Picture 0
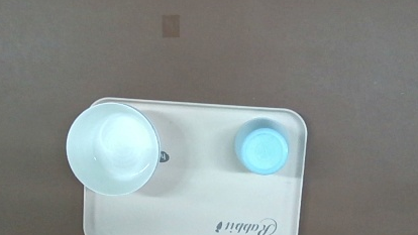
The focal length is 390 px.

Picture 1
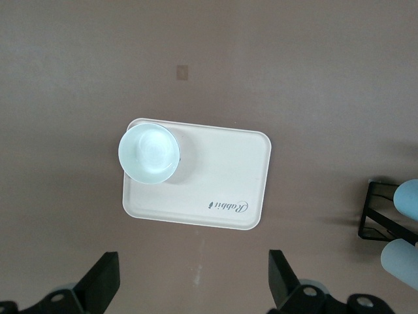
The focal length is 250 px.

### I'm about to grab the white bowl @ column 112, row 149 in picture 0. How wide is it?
11.7 cm.

